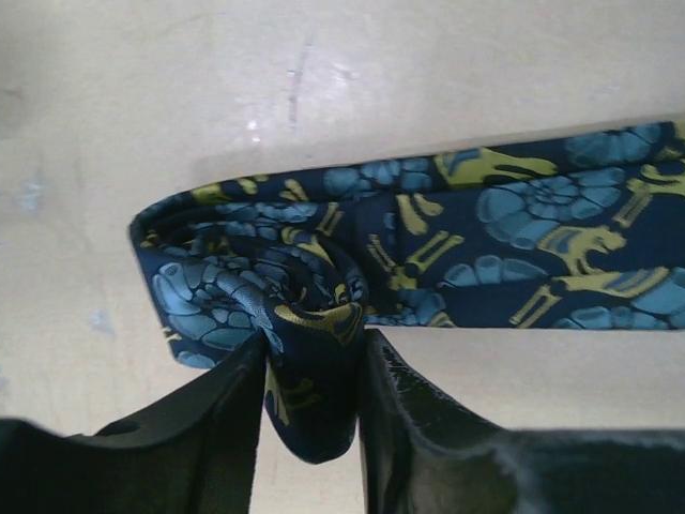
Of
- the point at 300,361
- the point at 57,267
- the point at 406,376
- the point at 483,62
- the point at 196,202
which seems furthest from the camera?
the point at 57,267

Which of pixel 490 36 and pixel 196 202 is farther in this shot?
pixel 196 202

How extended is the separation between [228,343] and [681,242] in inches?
5.81

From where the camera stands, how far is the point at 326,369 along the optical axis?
125 mm

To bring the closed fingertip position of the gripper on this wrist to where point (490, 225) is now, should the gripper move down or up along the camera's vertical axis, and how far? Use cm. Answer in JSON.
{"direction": "up", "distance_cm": 3.7}

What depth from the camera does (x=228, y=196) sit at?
0.175 m

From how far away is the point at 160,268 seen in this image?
14.9 centimetres

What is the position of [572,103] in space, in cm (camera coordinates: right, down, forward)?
(7.2, -4.8, 14.3)

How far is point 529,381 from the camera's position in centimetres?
18.2

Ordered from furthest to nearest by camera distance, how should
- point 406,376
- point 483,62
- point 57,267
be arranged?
point 57,267 → point 483,62 → point 406,376

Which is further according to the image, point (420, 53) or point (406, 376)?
point (420, 53)

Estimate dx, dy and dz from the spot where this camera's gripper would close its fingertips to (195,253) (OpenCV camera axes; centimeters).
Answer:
(-4.3, -2.8, 0.8)

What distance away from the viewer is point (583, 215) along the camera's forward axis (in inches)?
5.70

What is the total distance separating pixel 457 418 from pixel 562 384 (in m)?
0.122

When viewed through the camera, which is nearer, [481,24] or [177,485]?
[177,485]

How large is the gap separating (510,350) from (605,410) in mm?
44

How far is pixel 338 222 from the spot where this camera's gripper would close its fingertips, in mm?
43

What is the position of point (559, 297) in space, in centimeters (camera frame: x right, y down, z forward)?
(7.4, 1.4, 15.6)

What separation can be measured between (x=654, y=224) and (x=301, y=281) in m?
0.111

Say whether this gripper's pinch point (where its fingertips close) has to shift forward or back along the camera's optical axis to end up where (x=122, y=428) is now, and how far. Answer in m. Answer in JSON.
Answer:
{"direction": "back", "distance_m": 0.075}

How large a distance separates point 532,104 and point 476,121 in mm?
18

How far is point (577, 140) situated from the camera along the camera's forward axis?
0.141 meters

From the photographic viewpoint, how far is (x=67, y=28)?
7.10 inches

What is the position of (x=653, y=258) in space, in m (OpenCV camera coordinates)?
(0.098, 0.001, 0.144)

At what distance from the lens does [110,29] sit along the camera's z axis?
175 millimetres

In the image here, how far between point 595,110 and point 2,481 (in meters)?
0.162

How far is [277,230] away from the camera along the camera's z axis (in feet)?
0.561
